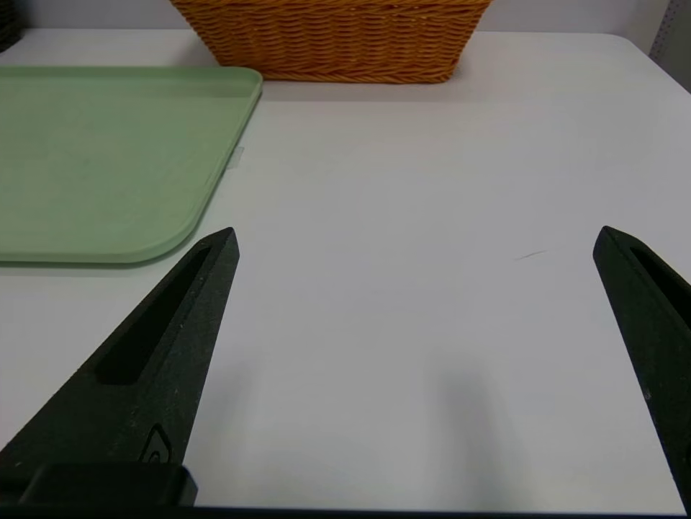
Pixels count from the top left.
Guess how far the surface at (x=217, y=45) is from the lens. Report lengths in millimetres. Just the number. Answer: 439
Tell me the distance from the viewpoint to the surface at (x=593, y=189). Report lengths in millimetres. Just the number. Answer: 311
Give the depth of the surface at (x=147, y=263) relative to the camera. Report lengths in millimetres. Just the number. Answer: 273
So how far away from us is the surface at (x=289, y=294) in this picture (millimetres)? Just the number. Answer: 251
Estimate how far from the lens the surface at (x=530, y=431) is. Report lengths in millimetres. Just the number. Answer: 187
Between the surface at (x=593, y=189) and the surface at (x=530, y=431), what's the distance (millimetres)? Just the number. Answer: 197
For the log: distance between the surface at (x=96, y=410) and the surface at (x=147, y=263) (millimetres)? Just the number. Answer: 219
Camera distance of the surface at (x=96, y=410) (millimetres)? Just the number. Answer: 69
